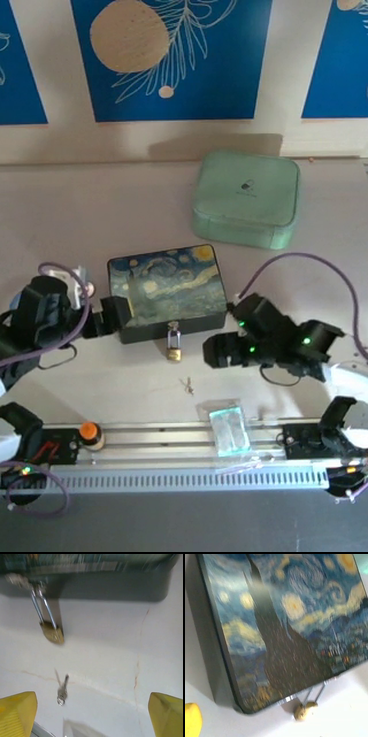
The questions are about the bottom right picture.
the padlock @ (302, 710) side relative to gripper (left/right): Right
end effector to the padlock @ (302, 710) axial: 5 inches
